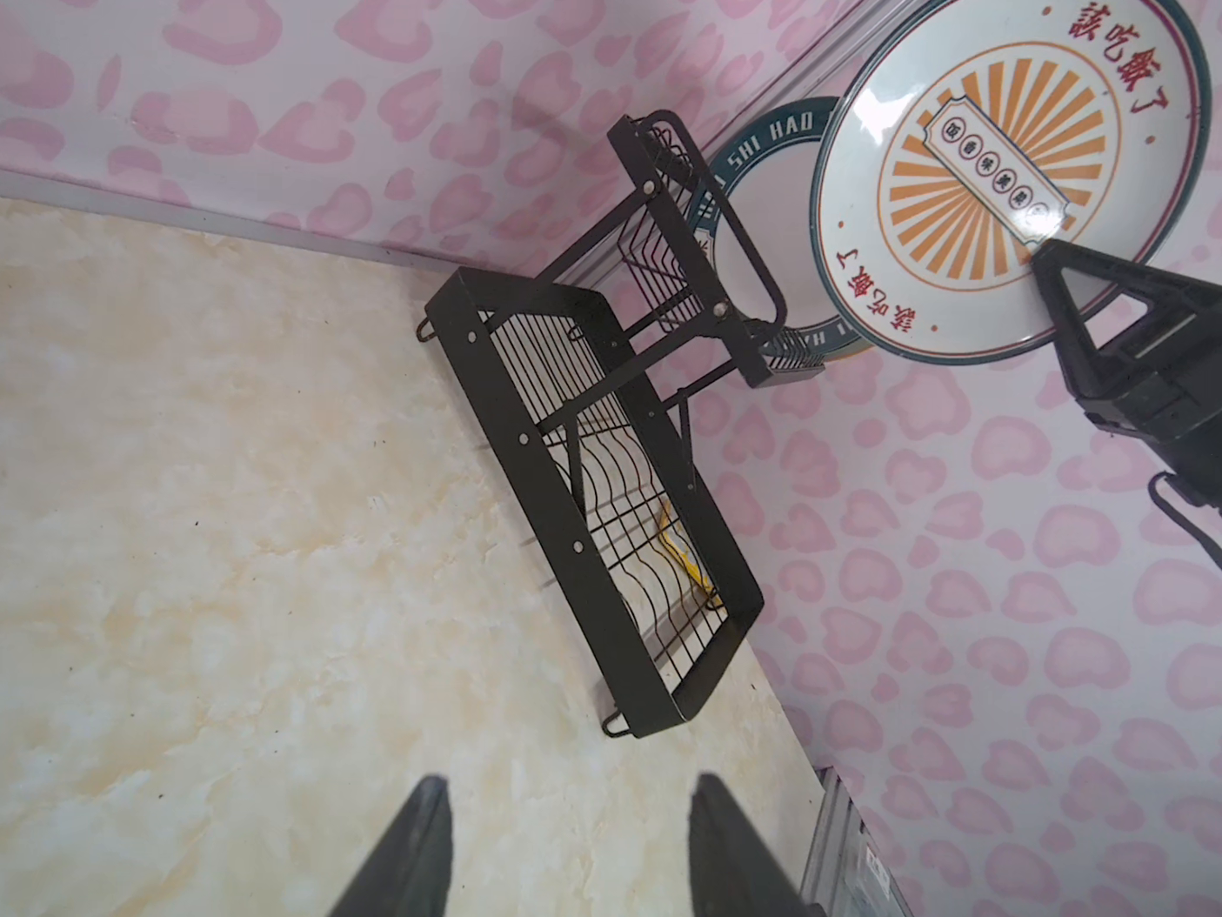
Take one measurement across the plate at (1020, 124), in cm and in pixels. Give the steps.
Actual span: about 14.4 cm
Edge pixels: (899, 27), (1076, 240)
Span in the image = sqrt((1076 - 899)^2 + (240 - 27)^2) = 277 px
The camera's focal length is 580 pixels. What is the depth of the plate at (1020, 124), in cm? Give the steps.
Depth = focal length * actual span / span in the image = 580 * 14.4 / 277 = 30.2 cm
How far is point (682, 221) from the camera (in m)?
0.401
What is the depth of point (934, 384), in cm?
68.2
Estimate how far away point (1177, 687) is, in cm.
60.9
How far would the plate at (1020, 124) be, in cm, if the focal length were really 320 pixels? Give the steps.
Depth = focal length * actual span / span in the image = 320 * 14.4 / 277 = 16.6 cm
